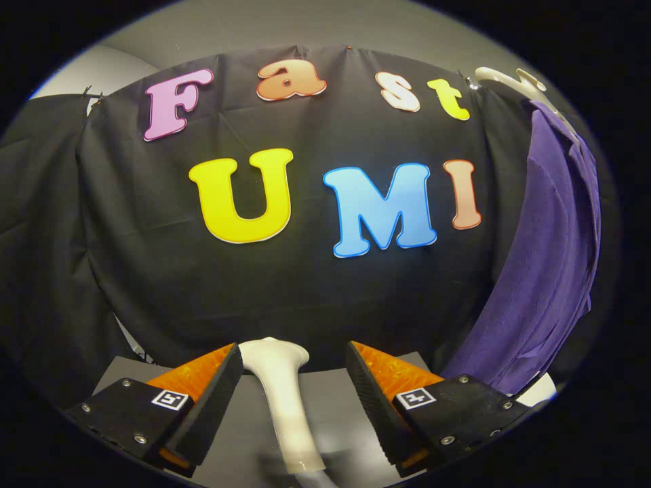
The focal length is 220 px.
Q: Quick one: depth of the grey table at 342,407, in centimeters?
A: 20.8
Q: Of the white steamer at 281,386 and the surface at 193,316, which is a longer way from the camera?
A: surface at 193,316
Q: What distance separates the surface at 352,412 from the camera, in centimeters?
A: 19.7
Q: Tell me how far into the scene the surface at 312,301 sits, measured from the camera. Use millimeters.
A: 671
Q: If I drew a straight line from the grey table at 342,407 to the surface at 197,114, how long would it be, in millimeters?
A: 858
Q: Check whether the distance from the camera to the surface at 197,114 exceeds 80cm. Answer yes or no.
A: no
